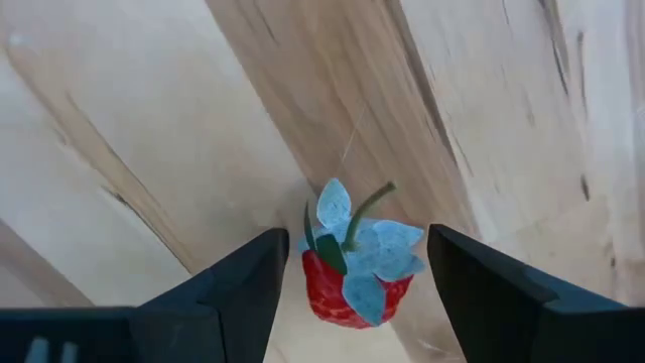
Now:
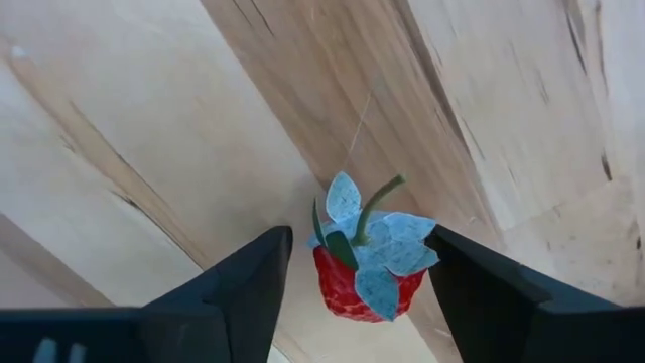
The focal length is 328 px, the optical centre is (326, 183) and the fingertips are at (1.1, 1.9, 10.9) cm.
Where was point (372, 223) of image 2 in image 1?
[361, 230]
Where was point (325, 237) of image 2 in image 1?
[315, 241]
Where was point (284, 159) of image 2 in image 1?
[279, 163]
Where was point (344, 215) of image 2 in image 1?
[334, 221]
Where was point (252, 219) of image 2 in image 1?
[244, 220]
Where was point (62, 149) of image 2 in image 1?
[56, 142]
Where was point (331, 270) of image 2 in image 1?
[319, 274]
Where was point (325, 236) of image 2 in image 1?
[315, 240]
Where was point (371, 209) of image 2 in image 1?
[361, 216]
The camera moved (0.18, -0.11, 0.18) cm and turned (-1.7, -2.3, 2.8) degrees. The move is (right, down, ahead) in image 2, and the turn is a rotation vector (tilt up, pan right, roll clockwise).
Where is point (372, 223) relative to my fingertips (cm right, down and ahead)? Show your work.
Same point in image 1: (361, 230)
Lens distortion: small
Without the rotation = (361, 230) rotated by (1.7, 2.3, -2.8) degrees = (376, 218)
Shift in y = 218 - 223 = -5 px, too small to triangulate
Depth by eye: about 9.2 cm
Right of the camera = (x - centre x) * depth / focal length = (372 - 326) * 9.2 / 328 = 1.3 cm
Down from the camera = (y - centre y) * depth / focal length = (223 - 183) * 9.2 / 328 = 1.1 cm
Offset = (right, down, depth) - fingertips = (1.3, 1.1, 9.2) - (1.1, 1.9, 10.9) = (0.2, -0.8, -1.7) cm
Between the fingers? maybe
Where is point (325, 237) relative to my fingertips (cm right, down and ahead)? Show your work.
Same point in image 1: (315, 241)
Lens distortion: small
Without the rotation = (315, 241) rotated by (1.7, 2.3, -2.8) degrees = (331, 231)
Shift in x = 331 - 325 = 6 px, too small to triangulate
Depth by eye: about 9.3 cm
Right of the camera = (x - centre x) * depth / focal length = (325 - 326) * 9.3 / 328 = 0.0 cm
Down from the camera = (y - centre y) * depth / focal length = (237 - 183) * 9.3 / 328 = 1.5 cm
Offset = (right, down, depth) - fingertips = (0.0, 1.5, 9.3) - (1.1, 1.9, 10.9) = (-1.1, -0.4, -1.6) cm
Between the fingers? yes
